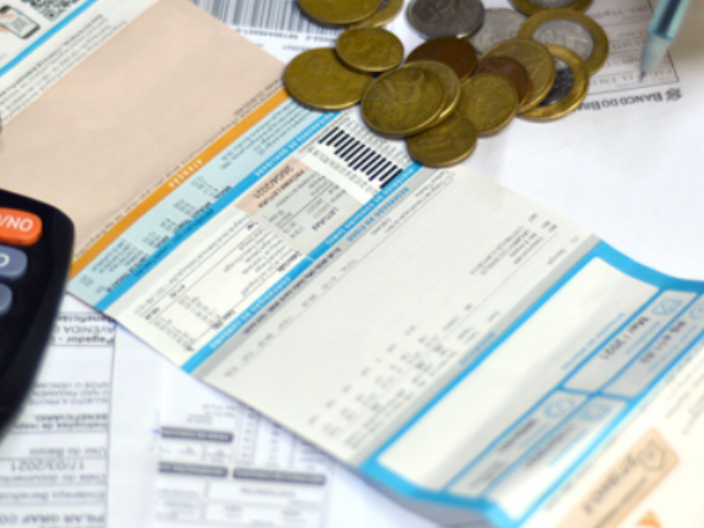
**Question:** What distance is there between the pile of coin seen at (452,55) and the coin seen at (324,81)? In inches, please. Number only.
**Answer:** 1.5

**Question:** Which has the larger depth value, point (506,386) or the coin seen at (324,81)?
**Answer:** coin seen at (324,81)

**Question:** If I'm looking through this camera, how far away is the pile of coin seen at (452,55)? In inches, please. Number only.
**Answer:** 16.4

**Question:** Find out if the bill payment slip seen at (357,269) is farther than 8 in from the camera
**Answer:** Yes

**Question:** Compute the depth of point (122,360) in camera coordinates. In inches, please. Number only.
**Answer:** 14.4

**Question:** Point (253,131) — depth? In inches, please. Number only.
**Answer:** 15.9

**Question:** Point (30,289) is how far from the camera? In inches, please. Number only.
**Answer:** 14.1

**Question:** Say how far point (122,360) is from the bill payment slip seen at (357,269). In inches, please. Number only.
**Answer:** 2.6

